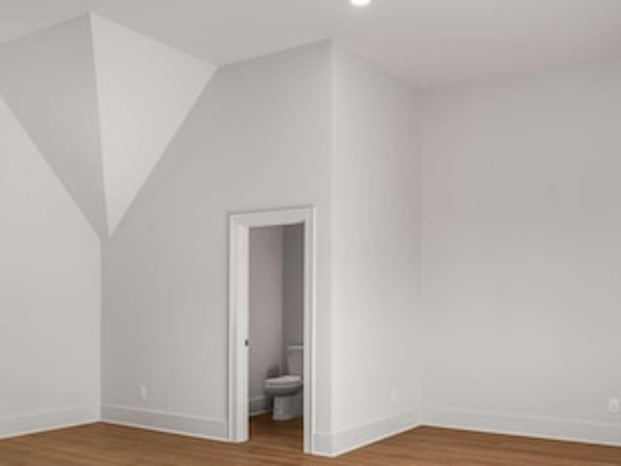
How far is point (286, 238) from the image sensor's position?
8.07 meters

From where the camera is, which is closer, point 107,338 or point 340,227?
point 340,227

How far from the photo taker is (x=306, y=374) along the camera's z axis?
17.5 ft

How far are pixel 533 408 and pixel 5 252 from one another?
192 inches

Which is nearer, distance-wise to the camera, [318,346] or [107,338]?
[318,346]

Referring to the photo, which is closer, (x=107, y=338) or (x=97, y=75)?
(x=97, y=75)

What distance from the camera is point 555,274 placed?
19.0 ft

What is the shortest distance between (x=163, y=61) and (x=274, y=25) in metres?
1.12

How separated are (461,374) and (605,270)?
1613mm

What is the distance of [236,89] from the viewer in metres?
6.01

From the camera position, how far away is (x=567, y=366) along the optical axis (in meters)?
5.61

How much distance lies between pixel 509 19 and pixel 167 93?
2.88 metres

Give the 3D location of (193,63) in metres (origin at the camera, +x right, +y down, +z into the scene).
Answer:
(-0.98, -1.42, 6.00)

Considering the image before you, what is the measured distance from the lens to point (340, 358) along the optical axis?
5.25 meters

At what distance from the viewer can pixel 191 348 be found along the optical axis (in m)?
6.10

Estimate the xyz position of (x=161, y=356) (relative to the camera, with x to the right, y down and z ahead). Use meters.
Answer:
(-1.38, 1.17, 6.32)

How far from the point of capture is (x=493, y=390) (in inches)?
236

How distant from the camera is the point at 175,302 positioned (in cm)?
626

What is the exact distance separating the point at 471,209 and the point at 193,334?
2.81 meters

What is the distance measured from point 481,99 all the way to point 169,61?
2.81 m

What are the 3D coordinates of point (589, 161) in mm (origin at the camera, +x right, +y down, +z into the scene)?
(2401, -600, 5743)
